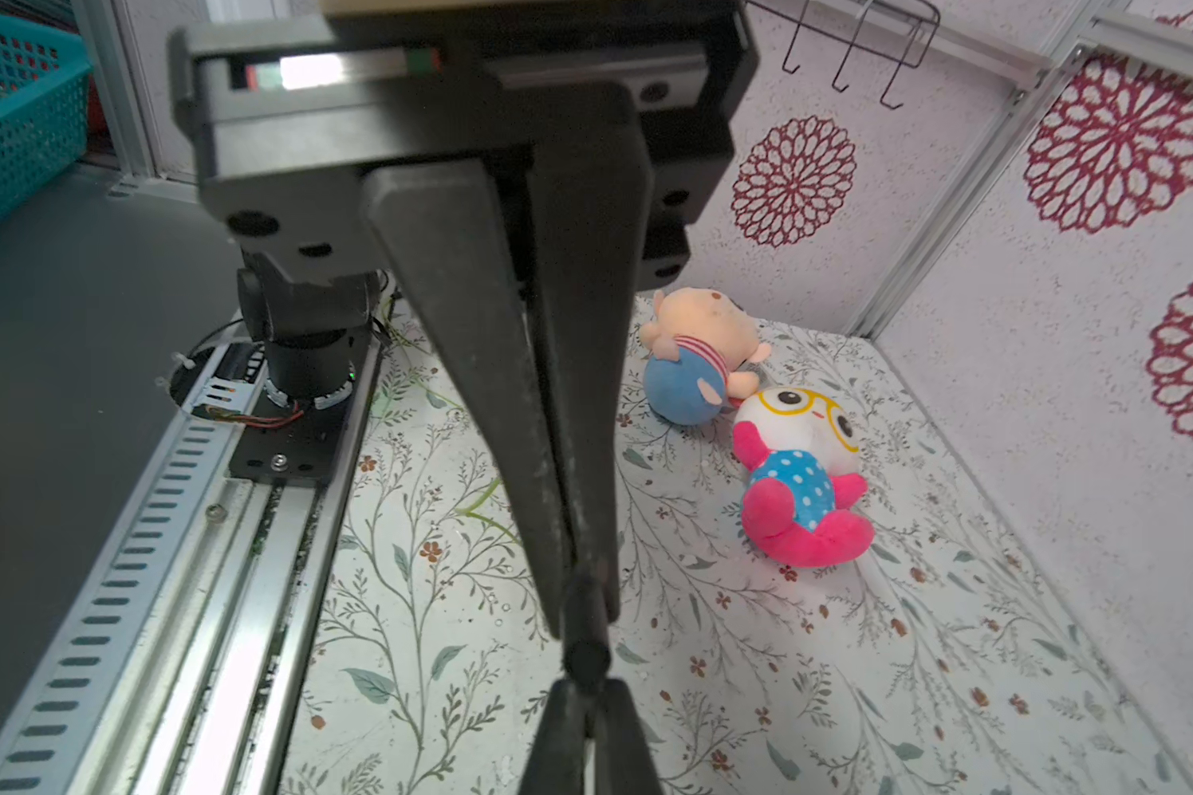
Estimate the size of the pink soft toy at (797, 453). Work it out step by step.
Actual span ~ 17.0 cm
Edge pixels: (788, 387), (813, 567)
Span in the image = sqrt((813 - 788)**2 + (567 - 387)**2) = 182 px
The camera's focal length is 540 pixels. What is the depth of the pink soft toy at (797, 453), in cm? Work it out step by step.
Distance from the camera = focal length * actual span / span in the image = 540 * 17.0 / 182 = 50.4 cm
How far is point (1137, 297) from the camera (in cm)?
56.7
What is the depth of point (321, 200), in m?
0.094
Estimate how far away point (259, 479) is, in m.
0.403
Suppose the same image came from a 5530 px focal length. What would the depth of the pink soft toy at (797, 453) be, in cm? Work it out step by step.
Distance from the camera = focal length * actual span / span in the image = 5530 * 17.0 / 182 = 516.5 cm
